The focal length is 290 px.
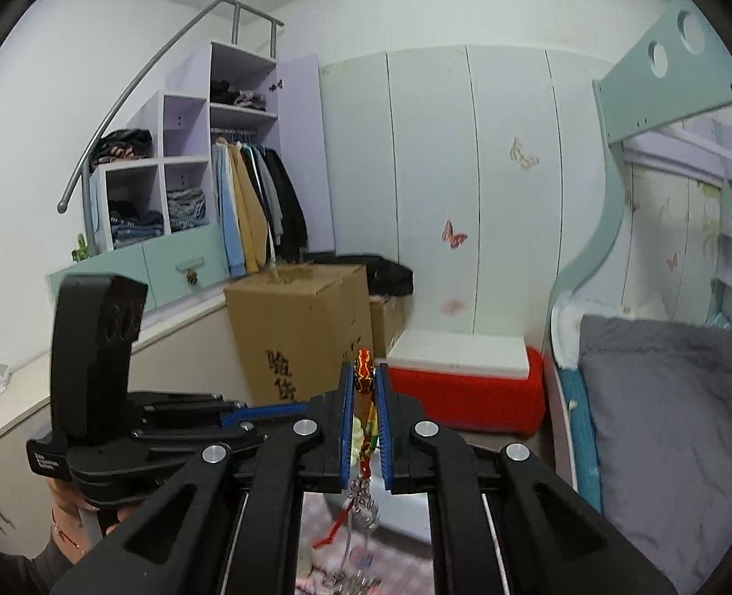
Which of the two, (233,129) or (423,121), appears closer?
(423,121)

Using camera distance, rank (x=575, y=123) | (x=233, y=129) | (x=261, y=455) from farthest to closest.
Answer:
(x=233, y=129)
(x=575, y=123)
(x=261, y=455)

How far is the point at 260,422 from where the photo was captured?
144 millimetres

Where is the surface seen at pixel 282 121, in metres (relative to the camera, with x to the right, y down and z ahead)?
(-0.435, -0.926, 1.317)

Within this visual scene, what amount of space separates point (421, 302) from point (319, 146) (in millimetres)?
948

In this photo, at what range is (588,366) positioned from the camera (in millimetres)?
826

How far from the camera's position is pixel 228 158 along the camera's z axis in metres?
1.034

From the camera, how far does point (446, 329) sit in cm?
146.9

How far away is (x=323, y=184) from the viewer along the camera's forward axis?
55.25 inches

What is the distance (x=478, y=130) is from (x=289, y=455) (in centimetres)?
138.8

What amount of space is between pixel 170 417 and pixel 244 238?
1097 mm

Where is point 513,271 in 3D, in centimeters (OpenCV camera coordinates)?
(68.2, -11.9, 124.6)

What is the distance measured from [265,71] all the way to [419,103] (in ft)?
2.954

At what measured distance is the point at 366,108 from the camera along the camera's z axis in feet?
4.066

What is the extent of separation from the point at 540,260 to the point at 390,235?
0.730m

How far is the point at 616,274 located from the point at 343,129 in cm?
151.8

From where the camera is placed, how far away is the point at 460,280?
136.3 cm

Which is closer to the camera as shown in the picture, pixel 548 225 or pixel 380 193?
pixel 548 225

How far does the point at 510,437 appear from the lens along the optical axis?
1.156m

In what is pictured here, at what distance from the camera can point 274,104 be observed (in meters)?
1.298

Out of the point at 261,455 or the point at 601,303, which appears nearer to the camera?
the point at 261,455

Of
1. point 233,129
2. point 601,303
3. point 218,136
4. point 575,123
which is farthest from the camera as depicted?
point 233,129

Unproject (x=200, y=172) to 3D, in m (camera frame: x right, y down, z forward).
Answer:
(-0.692, -0.525, 1.018)
